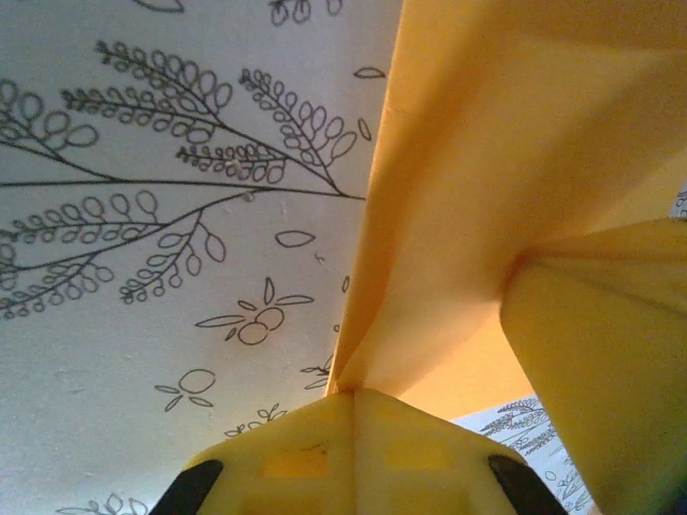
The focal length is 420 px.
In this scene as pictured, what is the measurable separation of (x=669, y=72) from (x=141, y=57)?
3.84 inches

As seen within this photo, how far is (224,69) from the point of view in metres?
0.052

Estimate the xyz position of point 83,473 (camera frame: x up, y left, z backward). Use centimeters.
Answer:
(-3.7, 4.6, -7.2)

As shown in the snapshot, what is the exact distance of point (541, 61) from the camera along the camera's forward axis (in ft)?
0.229

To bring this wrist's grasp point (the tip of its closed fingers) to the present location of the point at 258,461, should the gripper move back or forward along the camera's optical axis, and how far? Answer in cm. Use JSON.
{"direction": "back", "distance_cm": 2.9}

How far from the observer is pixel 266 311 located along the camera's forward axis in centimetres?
7.2

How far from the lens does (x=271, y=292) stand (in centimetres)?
7.1

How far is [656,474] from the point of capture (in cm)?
5.4

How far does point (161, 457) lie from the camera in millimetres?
77

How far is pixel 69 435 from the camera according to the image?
2.64 inches

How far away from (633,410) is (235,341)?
0.199 feet

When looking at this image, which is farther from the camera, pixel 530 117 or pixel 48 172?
pixel 530 117

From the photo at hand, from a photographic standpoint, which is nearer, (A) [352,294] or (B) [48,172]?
(B) [48,172]

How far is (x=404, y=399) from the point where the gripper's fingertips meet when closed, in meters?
0.013

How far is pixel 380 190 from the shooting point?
70mm

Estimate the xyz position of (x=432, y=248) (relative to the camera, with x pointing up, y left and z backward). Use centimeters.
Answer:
(0.2, -1.6, -7.9)

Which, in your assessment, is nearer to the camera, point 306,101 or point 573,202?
point 306,101

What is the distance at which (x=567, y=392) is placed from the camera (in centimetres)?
6.5

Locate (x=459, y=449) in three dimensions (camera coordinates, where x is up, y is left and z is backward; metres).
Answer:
(-0.030, -0.018, -0.065)

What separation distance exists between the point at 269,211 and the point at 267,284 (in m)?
0.013

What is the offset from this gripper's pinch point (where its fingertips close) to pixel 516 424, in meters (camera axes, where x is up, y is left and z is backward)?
(-0.019, -0.053, -0.040)

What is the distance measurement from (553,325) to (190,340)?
0.060 m

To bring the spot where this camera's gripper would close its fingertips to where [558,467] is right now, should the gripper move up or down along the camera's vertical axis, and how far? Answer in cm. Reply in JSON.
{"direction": "down", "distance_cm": 5.1}

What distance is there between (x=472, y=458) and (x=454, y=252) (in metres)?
0.037

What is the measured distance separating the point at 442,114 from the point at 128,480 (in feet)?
0.281
